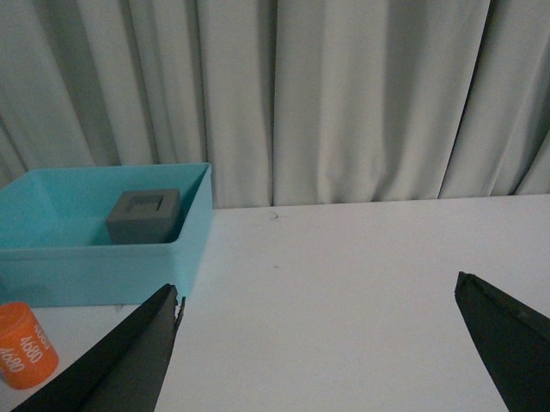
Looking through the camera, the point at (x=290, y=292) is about 47.0 centimetres away.
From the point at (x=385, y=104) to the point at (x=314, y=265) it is 29.7 centimetres.
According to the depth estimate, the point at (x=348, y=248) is 54.9 centimetres from the camera.
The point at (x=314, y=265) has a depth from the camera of 51.6 centimetres.
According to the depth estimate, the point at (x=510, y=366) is 8.1 centimetres from the camera.
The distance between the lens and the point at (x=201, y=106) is 55.4 centimetres.
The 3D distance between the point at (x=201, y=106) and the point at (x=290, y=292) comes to 32.5 centimetres.
